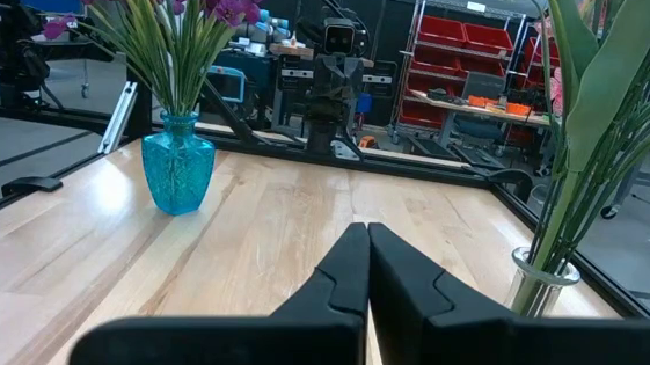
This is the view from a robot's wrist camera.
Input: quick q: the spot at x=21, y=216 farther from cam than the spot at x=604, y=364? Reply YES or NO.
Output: YES.
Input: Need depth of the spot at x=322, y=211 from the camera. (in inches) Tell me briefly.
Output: 22.1 in, roughly.
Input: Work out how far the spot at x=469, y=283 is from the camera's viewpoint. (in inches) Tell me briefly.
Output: The depth is 17.2 in.
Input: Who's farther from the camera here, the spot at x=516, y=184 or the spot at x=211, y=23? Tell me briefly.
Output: The spot at x=516, y=184.
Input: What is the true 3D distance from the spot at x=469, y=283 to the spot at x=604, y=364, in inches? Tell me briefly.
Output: Just about 17.3 in.
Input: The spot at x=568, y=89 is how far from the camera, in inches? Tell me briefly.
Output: I'd say 6.6 in.
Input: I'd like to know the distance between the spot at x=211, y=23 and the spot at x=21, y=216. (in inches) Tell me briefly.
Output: Straight line: 12.1 in.
